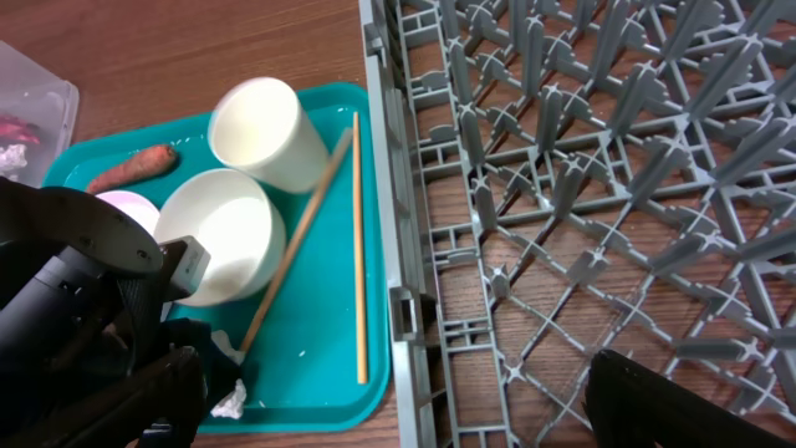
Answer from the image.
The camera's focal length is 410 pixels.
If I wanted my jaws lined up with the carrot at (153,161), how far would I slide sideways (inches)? 9.8 inches left
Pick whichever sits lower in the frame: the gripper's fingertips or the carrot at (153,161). the gripper's fingertips
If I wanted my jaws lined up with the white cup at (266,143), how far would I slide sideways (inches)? 3.8 inches left
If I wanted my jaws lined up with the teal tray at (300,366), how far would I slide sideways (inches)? 3.1 inches left
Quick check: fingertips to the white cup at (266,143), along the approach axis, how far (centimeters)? 22.8 centimeters
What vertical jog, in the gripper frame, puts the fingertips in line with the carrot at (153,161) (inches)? 1.7 inches down
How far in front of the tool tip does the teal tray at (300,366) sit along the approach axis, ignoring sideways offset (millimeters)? 179 millimeters
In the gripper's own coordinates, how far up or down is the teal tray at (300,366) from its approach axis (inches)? 6.8 inches down
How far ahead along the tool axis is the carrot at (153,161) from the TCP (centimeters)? 32.7 centimeters
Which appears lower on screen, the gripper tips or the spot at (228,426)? the spot at (228,426)
